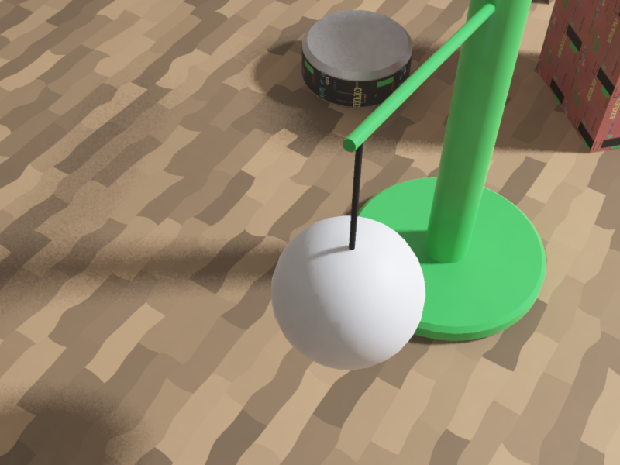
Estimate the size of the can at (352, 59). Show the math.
Physical size: about 8.2 cm
Edges: (302, 59), (411, 59)
Apparent size = 411 - 302 = 109 px
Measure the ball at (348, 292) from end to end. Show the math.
Physical size: about 6.4 cm
Edges: (271, 292), (425, 292)
Apparent size = 425 - 271 = 154 px
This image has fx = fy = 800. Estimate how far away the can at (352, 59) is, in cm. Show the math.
Depth = focal length * physical size / apparent size = 800 * 8.2 / 109 = 60.2 cm
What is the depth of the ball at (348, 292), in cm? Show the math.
Depth = focal length * physical size / apparent size = 800 * 6.4 / 154 = 33.2 cm
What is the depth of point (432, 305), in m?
0.483
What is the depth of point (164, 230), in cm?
53.7
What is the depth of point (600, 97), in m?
0.559
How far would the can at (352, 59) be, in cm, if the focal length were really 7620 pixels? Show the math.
Depth = focal length * physical size / apparent size = 7620 * 8.2 / 109 = 573.2 cm
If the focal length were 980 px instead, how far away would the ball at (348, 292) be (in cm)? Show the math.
Depth = focal length * physical size / apparent size = 980 * 6.4 / 154 = 40.7 cm
